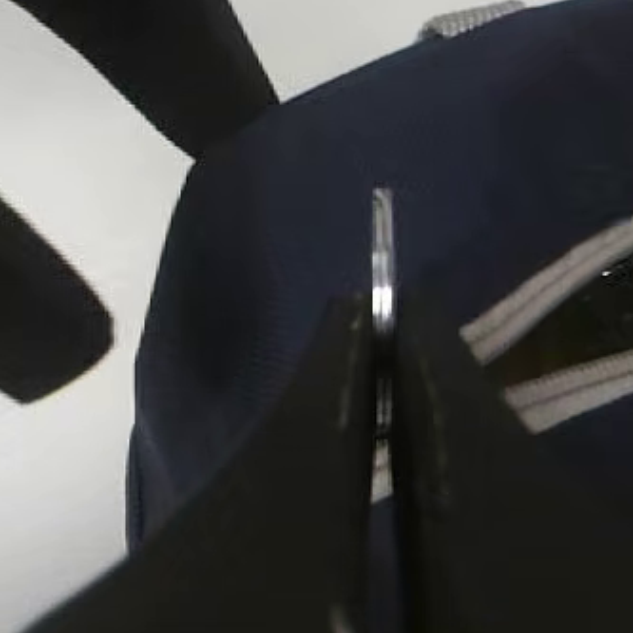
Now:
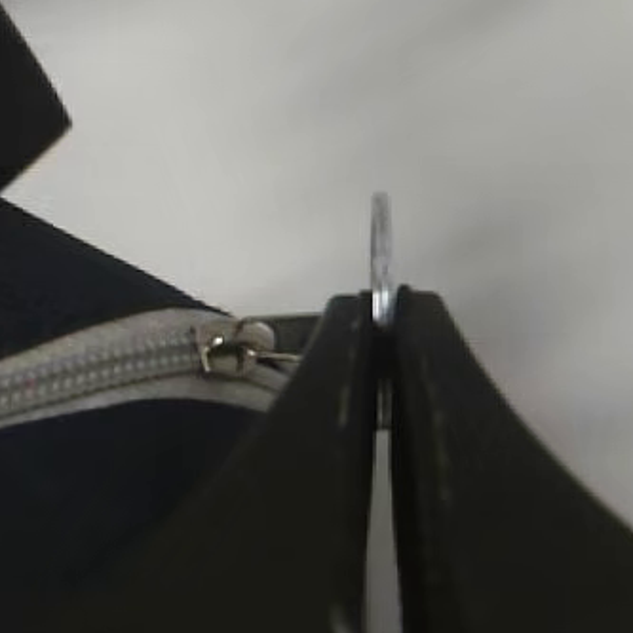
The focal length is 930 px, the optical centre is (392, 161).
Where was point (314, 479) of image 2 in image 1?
on the gripper
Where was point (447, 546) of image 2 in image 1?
on the gripper
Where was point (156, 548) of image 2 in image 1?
on the gripper
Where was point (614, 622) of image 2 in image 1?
on the gripper
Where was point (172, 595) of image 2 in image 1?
on the gripper
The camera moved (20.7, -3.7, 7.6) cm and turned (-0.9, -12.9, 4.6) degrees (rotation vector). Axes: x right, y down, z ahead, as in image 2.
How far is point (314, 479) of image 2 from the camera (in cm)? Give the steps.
Same point in image 1: it moves with the camera, so can't triangulate
Depth ≈ 7.7 cm
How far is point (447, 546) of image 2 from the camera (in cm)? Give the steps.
Same point in image 1: it moves with the camera, so can't triangulate
Depth ≈ 6.7 cm
